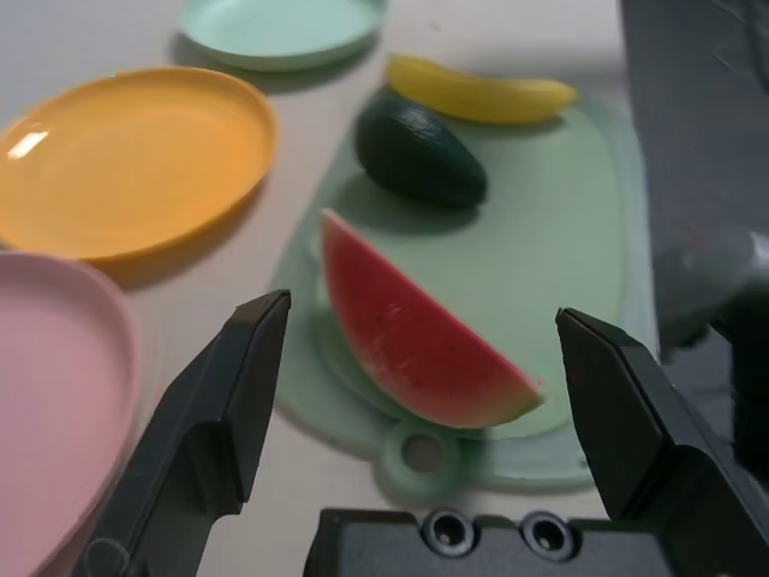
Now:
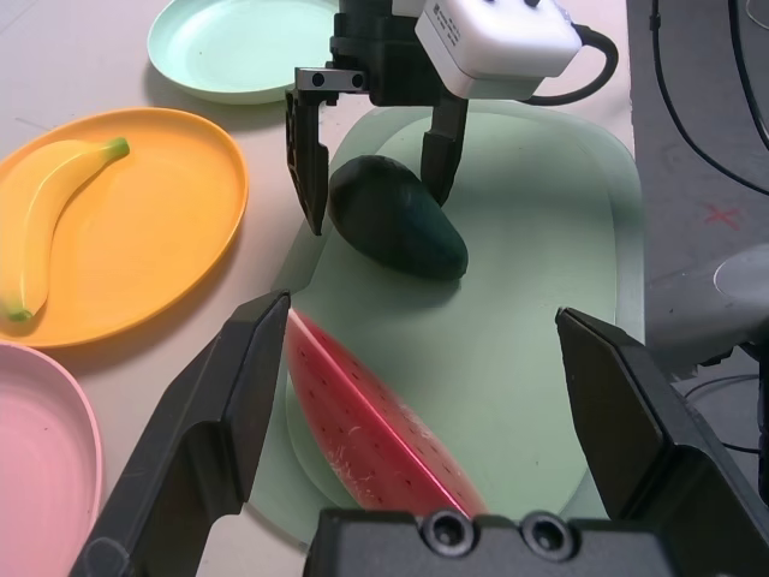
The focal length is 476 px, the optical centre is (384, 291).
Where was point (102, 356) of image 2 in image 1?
[132, 279]
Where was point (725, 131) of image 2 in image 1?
[696, 161]
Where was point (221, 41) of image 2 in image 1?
[245, 21]
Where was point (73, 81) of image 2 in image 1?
[101, 48]
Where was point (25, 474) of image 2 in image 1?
[56, 378]
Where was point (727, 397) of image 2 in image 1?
[706, 407]
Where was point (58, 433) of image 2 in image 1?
[88, 343]
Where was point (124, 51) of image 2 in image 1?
[150, 25]
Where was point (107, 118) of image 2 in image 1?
[138, 75]
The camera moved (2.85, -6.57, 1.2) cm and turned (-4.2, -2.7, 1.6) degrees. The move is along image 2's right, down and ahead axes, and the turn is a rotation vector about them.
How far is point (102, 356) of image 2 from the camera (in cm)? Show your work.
In image 1: (132, 279)
Lens distortion: small
Without the rotation = (132, 279) rotated by (4.2, 2.7, -1.6) degrees = (158, 251)
Disparity in y = 251 - 356 = -105 px
Pixels from centre = 251 - 291 = -40 px
Depth = (focal length · move down - pixels from centre · move ahead) / disparity = (476 · (-6.57) - (-40) · 1.2) / (-105) = (-3127.32 - (-48)) / (-105) = -3079.32 / (-105) = 29.3 cm
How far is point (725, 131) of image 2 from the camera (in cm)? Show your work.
In image 1: (696, 161)
Lens distortion: small
Without the rotation = (696, 161) rotated by (4.2, 2.7, -1.6) degrees = (733, 108)
Disparity in y = 108 - 131 = -23 px
Pixels from centre = 108 - 291 = -183 px
Depth = (focal length · move down - pixels from centre · move ahead) / disparity = (476 · (-6.57) - (-183) · 1.2) / (-23) = (-3127.32 - (-219.6)) / (-23) = -2907.72 / (-23) = 126.4 cm
